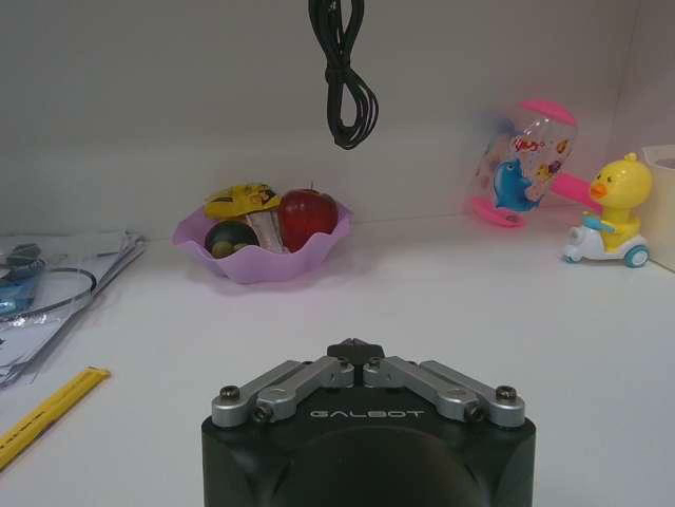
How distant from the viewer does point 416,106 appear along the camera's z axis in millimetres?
582

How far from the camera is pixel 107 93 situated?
0.534 metres

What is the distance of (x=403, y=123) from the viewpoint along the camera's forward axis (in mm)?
589

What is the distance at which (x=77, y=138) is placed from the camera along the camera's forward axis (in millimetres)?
552

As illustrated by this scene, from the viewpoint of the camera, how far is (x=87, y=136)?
0.553 meters

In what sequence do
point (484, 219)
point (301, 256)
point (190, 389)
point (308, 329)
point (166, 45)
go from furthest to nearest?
point (484, 219), point (166, 45), point (301, 256), point (308, 329), point (190, 389)

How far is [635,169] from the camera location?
1.424 feet

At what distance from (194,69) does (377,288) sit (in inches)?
14.58

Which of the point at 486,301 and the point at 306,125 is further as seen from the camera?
the point at 306,125

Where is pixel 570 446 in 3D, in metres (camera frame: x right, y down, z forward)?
(0.149, 0.119, 0.257)

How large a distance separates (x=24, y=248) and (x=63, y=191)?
0.373 ft

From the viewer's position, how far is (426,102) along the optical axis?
582 millimetres

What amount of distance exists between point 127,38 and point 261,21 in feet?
0.554

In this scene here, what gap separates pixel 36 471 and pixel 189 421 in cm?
9.3

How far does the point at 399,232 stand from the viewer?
59.7 centimetres

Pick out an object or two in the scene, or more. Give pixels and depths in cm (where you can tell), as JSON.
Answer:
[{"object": "black cord", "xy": [343, 74]}, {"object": "purple bowl", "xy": [265, 255], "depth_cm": 42.2}, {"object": "duck toy", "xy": [612, 211], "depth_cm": 45.4}]

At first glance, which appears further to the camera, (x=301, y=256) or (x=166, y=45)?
(x=166, y=45)

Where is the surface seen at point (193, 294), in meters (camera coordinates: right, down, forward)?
(-0.155, 0.042, 0.459)
